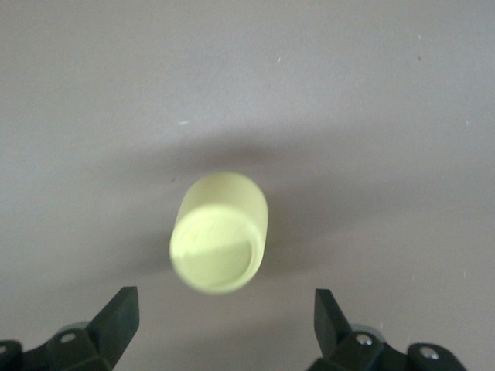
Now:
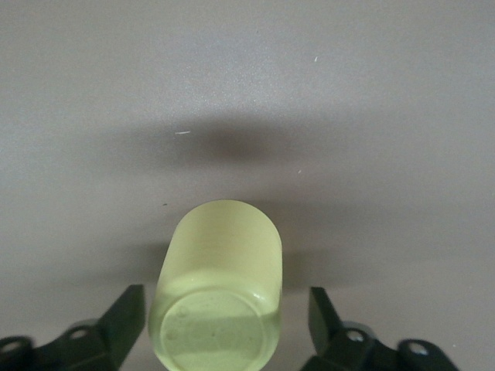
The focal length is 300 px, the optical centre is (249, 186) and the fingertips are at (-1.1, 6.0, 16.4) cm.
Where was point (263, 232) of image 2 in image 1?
[253, 192]
